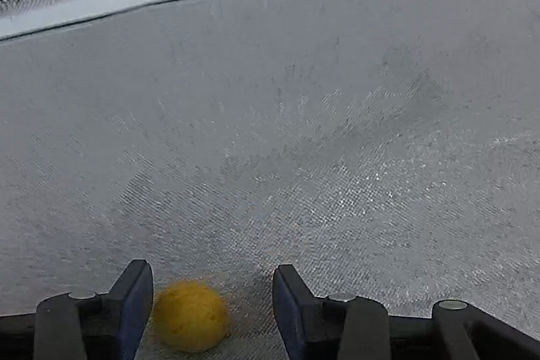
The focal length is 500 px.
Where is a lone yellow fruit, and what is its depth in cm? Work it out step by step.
Pixel: (188, 315)
Edges: (187, 354), (195, 279)
Apparent size = sqrt((195 - 187)^2 + (354 - 279)^2) = 75 px
Physical size ≈ 2.7 cm
Depth = focal length * physical size / apparent size = 500 * 2.7 / 75 = 18.0 cm
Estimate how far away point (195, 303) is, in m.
0.17
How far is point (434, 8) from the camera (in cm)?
26.5
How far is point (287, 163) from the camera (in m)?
0.21
